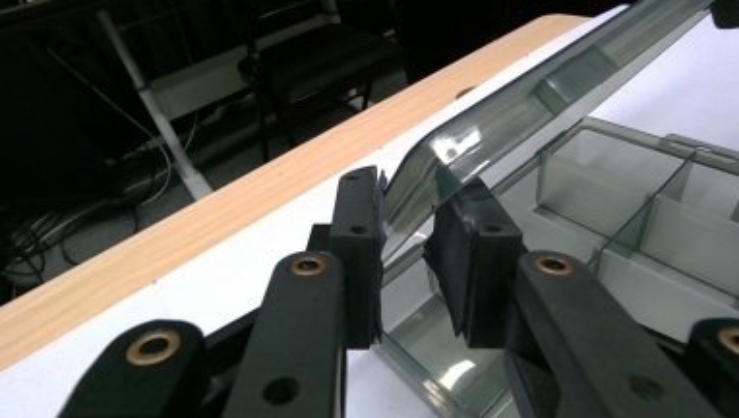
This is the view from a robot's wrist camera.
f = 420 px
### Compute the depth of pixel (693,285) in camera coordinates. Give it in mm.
about 206 millimetres

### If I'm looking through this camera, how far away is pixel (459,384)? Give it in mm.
about 194 millimetres

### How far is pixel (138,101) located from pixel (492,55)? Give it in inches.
about 56.3 inches

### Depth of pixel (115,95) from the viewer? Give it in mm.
about 1489 millimetres

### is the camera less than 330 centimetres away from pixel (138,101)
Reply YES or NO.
YES

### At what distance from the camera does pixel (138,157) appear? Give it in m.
about 1.764 metres

